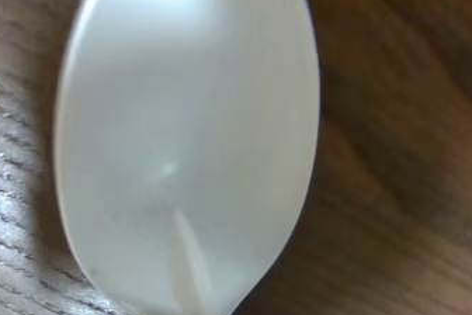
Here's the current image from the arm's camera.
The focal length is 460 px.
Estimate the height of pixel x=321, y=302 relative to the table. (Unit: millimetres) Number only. 0
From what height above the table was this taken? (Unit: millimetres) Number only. 72
